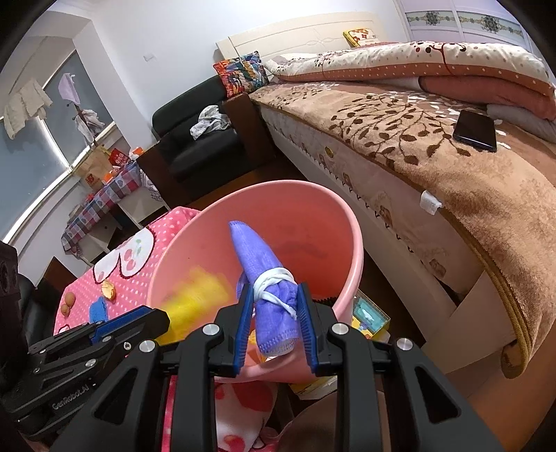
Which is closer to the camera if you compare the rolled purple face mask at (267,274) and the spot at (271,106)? The rolled purple face mask at (267,274)
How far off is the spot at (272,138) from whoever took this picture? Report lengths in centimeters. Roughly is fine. 135cm
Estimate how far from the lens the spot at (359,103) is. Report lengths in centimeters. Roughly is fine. 41cm
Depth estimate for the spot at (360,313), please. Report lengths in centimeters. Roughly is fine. 33cm
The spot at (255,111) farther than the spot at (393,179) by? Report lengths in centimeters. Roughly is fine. 92cm
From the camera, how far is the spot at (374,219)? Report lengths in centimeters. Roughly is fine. 46cm
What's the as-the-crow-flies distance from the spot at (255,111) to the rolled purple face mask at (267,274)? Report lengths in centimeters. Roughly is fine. 139cm
